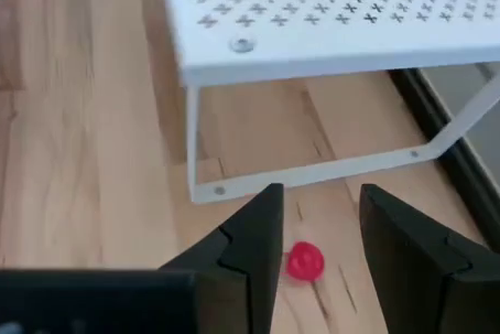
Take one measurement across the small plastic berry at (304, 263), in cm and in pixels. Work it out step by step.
Actual span ≈ 2.4 cm
Endpoints: (301, 280), (310, 243)
Span in pixels = √((310 − 301)² + (280 − 243)²) = 38 px
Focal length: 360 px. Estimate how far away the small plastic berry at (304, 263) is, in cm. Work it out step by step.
Depth = focal length × actual span ÷ span in pixels = 360 × 2.4 ÷ 38 = 22.7 cm
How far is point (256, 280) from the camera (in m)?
0.064
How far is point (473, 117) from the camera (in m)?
0.276
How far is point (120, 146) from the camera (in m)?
0.258
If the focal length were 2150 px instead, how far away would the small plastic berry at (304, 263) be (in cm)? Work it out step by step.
Depth = focal length × actual span ÷ span in pixels = 2150 × 2.4 ÷ 38 = 135.8 cm
